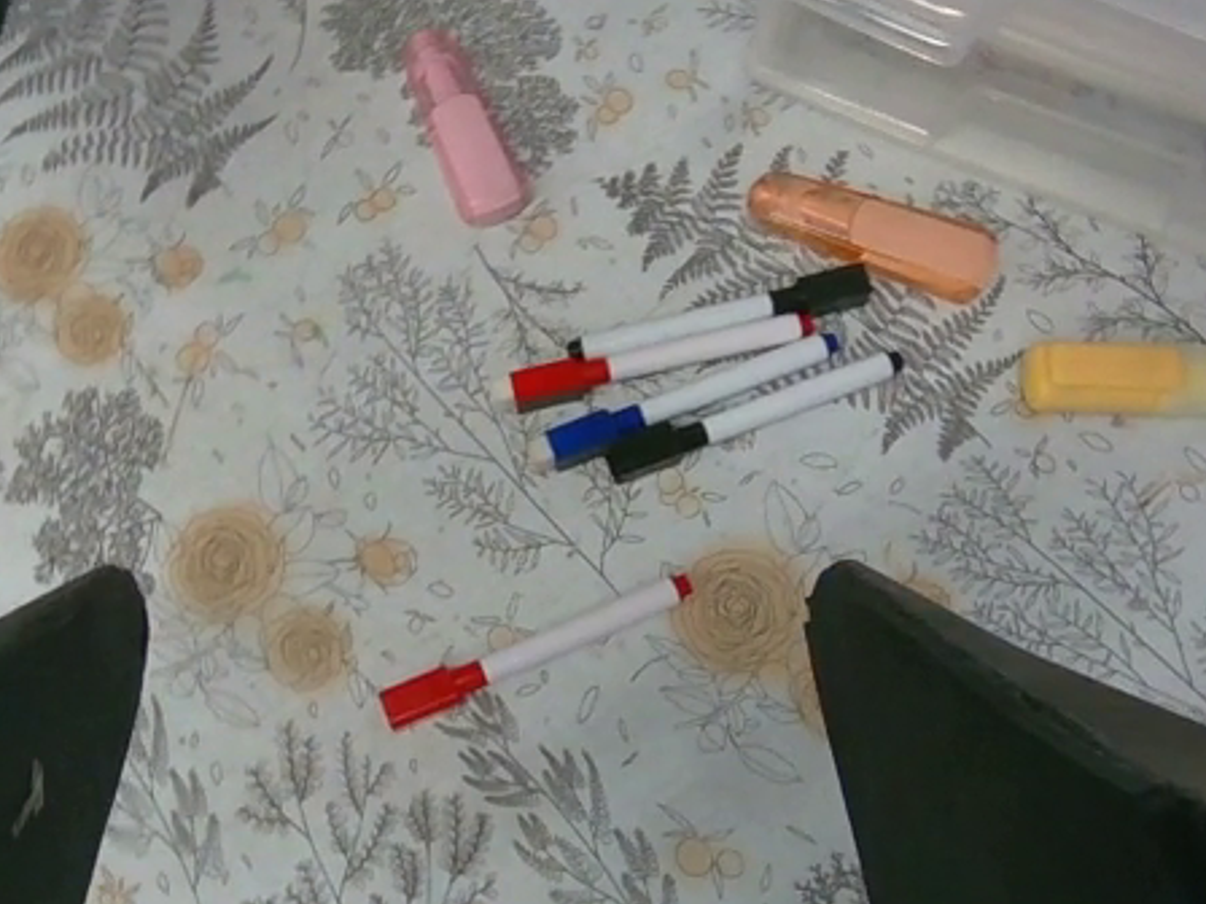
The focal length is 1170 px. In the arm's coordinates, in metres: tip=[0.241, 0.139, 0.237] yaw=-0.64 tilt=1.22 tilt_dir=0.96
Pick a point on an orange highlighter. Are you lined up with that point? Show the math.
Orange highlighter: at (919, 246)
Going straight down, the gripper lands at: (559, 750)
Offset right in the picture ≈ 0.128 m
Offset up in the picture ≈ 0.163 m
Picture right, in the arm's axes = (cos(yaw), sin(yaw)) = (cos(-0.64), sin(-0.64)) = (0.802, -0.597)
Picture up, in the arm's axes = (-sin(yaw), cos(yaw)) = (0.597, 0.802)
Move = offset right × picture right + offset up × picture up = 0.128 × (0.802, -0.597) + 0.163 × (0.597, 0.802) = (0.200, 0.054) m
Target = tip + move = (0.241, 0.139) + (0.200, 0.054) = (0.441, 0.193) m
Distance to move = √(0.200² + 0.054²) = 0.207 m
Lined up (within 0.02 m)? 0.207 ≥ 0.02, so no
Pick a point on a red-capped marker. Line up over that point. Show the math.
Red-capped marker: at (553, 380)
Going straight down, the gripper lands at: (559, 750)
Offset right in the picture ≈ 0.002 m
Offset up in the picture ≈ 0.120 m
Picture right, in the arm's axes = (cos(yaw), sin(yaw)) = (cos(-0.64), sin(-0.64)) = (0.802, -0.597)
Picture up, in the arm's axes = (-sin(yaw), cos(yaw)) = (0.597, 0.802)
Move = offset right × picture right + offset up × picture up = 0.002 × (0.802, -0.597) + 0.120 × (0.597, 0.802) = (0.073, 0.095) m
Target = tip + move = (0.241, 0.139) + (0.073, 0.095) = (0.314, 0.234) m
Distance to move = √(0.073² + 0.095²) = 0.120 m
Lined up already (within 0.02 m)? 0.120 ≥ 0.02, so no
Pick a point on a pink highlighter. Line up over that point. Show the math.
Pink highlighter: at (483, 176)
Going straight down, the gripper lands at: (559, 750)
Offset right in the picture ≈ -0.020 m
Offset up in the picture ≈ 0.199 m
Picture right, in the arm's axes = (cos(yaw), sin(yaw)) = (cos(-0.64), sin(-0.64)) = (0.802, -0.597)
Picture up, in the arm's axes = (-sin(yaw), cos(yaw)) = (0.597, 0.802)
Move = offset right × picture right + offset up × picture up = -0.020 × (0.802, -0.597) + 0.199 × (0.597, 0.802) = (0.103, 0.172) m
Target = tip + move = (0.241, 0.139) + (0.103, 0.172) = (0.344, 0.311) m
Distance to move = √(0.103² + 0.172²) = 0.200 m
Lined up already (within 0.02 m)? 0.200 ≥ 0.02, so no
